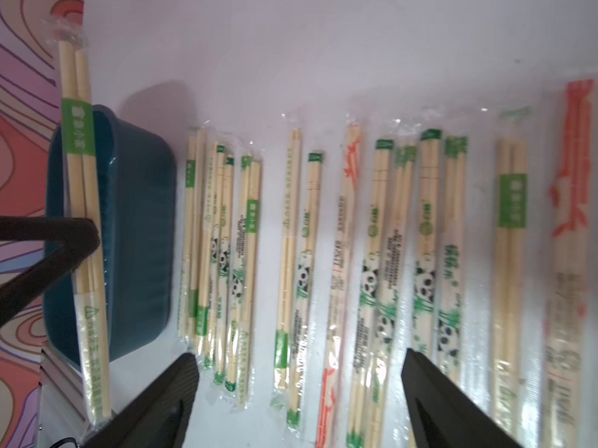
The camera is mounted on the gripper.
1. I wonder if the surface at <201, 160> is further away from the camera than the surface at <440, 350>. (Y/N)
Y.
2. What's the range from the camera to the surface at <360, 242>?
Maybe 17.8cm.
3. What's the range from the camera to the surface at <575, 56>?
The depth is 12.4cm.
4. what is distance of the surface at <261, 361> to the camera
22.0cm.
